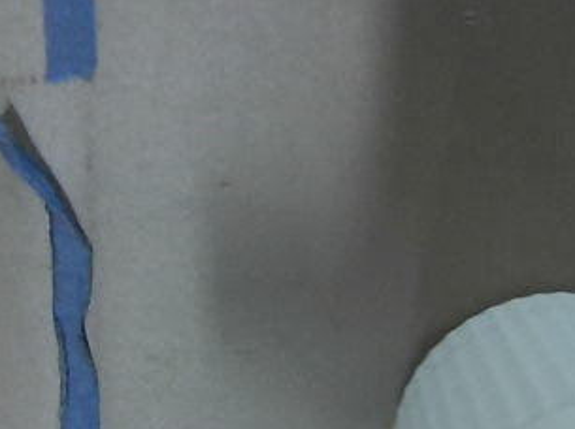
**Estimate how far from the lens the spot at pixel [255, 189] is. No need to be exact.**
around 19cm

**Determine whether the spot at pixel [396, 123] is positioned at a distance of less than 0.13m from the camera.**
no

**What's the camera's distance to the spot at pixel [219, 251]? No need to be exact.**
around 20cm

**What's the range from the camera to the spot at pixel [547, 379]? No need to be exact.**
around 16cm

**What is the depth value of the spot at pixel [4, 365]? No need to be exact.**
around 20cm

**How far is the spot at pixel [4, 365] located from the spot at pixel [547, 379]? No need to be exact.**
around 12cm

